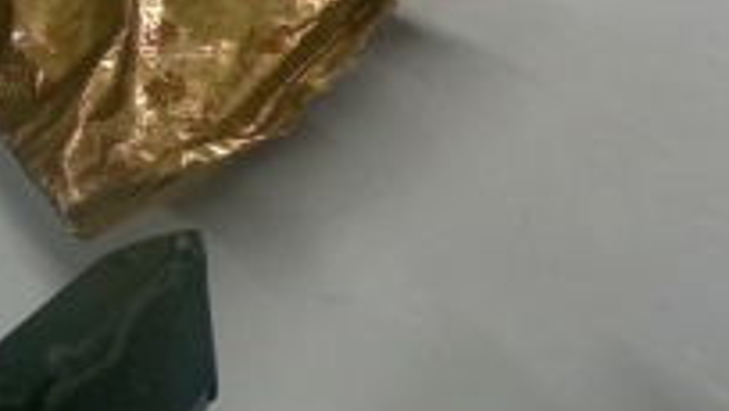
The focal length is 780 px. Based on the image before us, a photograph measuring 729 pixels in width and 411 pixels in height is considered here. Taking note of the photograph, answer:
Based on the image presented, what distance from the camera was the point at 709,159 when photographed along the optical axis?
0.475ft

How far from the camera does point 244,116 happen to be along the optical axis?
0.424ft

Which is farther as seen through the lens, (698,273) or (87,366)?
(698,273)

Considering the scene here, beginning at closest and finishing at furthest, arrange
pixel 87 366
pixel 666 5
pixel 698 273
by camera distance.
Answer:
pixel 87 366 → pixel 698 273 → pixel 666 5

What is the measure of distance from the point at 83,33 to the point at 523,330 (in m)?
0.09

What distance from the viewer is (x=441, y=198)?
147 millimetres

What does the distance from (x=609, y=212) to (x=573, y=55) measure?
0.04 m

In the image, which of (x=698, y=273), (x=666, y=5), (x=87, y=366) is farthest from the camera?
(x=666, y=5)

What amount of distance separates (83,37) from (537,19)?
0.09m

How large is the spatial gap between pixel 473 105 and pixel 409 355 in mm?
54

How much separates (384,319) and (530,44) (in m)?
0.07

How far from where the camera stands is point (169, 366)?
0.09 meters

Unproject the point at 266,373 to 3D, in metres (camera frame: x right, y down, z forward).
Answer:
(-0.016, 0.029, 0.134)

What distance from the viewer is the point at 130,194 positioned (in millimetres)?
131

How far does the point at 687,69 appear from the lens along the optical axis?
156 mm

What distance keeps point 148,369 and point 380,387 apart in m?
0.06

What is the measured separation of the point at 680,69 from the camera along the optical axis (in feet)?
0.51

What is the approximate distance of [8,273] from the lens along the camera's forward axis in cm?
15.0

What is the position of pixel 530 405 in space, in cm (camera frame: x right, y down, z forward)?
(2.8, 3.3, 12.5)

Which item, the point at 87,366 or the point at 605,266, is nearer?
the point at 87,366

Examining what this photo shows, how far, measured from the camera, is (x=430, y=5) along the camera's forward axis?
0.563 ft

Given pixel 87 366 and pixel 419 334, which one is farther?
pixel 419 334

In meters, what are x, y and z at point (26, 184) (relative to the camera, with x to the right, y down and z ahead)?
(-0.065, -0.004, 0.160)
